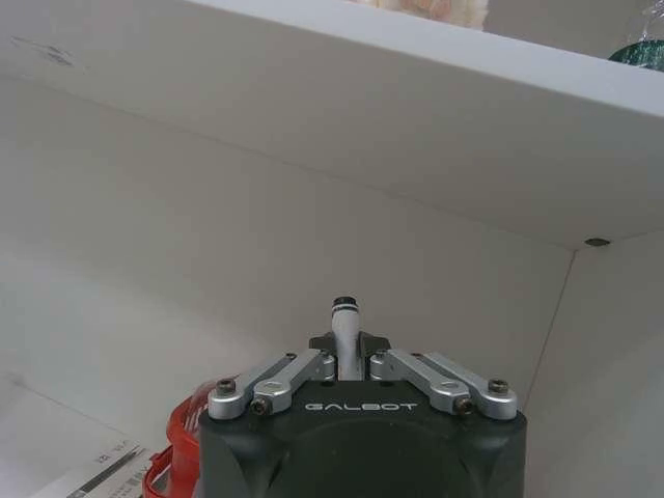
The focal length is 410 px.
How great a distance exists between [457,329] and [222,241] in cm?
22.3

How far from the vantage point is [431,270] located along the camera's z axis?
341mm

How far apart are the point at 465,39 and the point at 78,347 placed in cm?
43.3

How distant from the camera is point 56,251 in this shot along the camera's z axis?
1.356 feet

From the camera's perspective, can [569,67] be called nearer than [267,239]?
Yes

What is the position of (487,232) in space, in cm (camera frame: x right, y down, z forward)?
(13.1, -1.6, 33.4)

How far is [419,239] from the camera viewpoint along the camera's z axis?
13.53 inches

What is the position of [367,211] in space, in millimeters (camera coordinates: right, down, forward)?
(35, -36, 353)

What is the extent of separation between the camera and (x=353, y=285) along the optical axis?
0.35m

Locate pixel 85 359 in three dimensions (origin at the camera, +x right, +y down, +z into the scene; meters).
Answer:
(-0.242, 0.107, 0.402)

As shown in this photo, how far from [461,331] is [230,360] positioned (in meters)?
0.21

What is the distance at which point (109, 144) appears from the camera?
40.2cm

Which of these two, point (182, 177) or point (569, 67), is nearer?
point (569, 67)

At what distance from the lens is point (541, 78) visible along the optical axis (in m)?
0.14

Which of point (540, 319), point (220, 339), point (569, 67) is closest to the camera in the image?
point (569, 67)

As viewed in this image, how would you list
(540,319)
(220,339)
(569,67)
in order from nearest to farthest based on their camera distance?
(569,67)
(540,319)
(220,339)

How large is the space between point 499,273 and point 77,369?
412 millimetres

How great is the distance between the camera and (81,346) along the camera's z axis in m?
0.40

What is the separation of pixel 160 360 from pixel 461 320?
278mm

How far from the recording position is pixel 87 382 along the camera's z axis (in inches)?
15.78

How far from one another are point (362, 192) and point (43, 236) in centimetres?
33.5

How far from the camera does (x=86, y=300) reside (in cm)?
40.3
